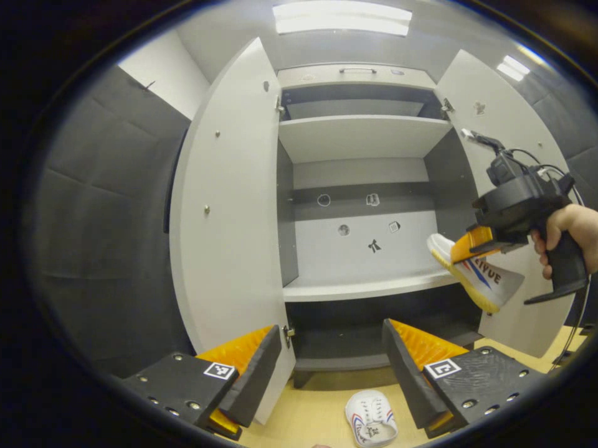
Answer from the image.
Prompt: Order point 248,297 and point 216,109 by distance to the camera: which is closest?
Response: Point 216,109

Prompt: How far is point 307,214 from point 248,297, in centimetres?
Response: 49.8 cm

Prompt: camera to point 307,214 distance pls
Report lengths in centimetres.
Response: 73.3 cm

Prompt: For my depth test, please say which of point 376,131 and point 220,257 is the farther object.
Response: Point 376,131

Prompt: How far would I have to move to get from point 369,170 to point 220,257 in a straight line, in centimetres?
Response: 67.7 cm

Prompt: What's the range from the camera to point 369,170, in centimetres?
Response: 71.6 cm

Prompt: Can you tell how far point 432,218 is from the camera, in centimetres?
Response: 64.9 cm

